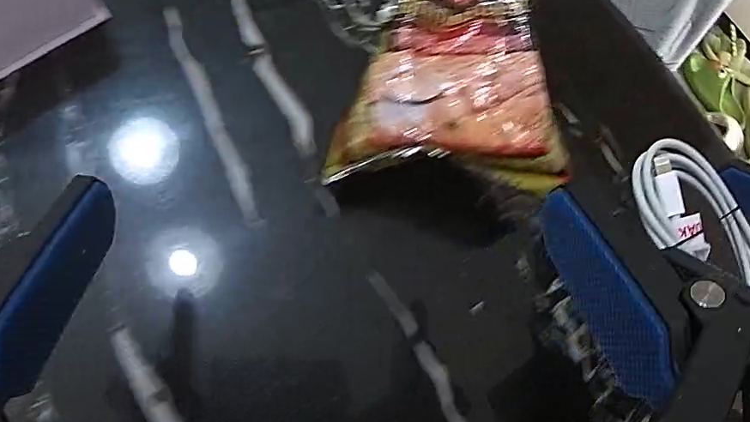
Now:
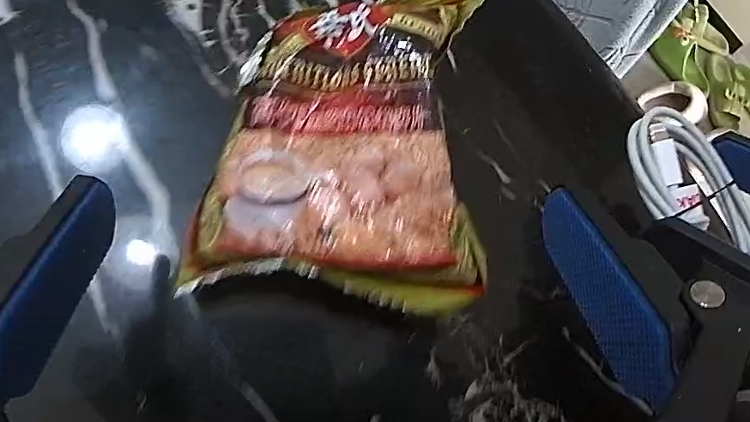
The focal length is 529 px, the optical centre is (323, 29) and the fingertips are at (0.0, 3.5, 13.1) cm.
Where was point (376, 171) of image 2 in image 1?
[489, 81]
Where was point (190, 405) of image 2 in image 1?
[325, 287]
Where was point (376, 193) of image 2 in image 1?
[489, 96]
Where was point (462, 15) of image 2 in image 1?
out of view
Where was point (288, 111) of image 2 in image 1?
[421, 39]
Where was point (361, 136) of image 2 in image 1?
[477, 56]
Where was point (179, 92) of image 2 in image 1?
[313, 42]
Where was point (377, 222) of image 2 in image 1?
[490, 118]
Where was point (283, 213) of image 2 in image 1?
[420, 110]
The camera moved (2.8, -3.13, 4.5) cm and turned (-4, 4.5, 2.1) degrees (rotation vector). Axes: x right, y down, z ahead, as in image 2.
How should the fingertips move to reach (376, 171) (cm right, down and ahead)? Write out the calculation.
Same point in image 1: (489, 81)
Lens distortion: small
Without the rotation = (489, 81) rotated by (4, -4.5, -2.1) degrees = (445, 38)
Parallax in y = 38 - 171 = -133 px
Pixels from centre = 38 - 29 = 9 px
Depth = (focal length × move down - pixels from centre × move ahead) / parallax = (529 × (-3.13) - 9 × 4.5) / (-133) = (-1655.77 - 40.5) / (-133) = -1696.27 / (-133) = 12.8 cm
Right of the camera ≈ 1.3 cm
Down from the camera ≈ 3.6 cm
From the fingertips = (right, down, depth) - fingertips = (1.3, 3.6, 12.8) - (0.0, 3.5, 13.1) = (1.3, 0.1, -0.3) cm
Would the fingertips close on that exact spot? yes
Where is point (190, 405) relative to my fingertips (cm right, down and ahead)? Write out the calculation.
Same point in image 1: (325, 287)
Lens distortion: too large to triangulate
Estimated depth ≈ 11.7 cm
Right of the camera ≈ -3.7 cm
Down from the camera ≈ 10.5 cm
From the fingertips = (right, down, depth) - fingertips = (-3.7, 10.5, 11.7) - (0.0, 3.5, 13.1) = (-3.7, 7.0, -1.4) cm
Would the fingertips close on that exact spot? no
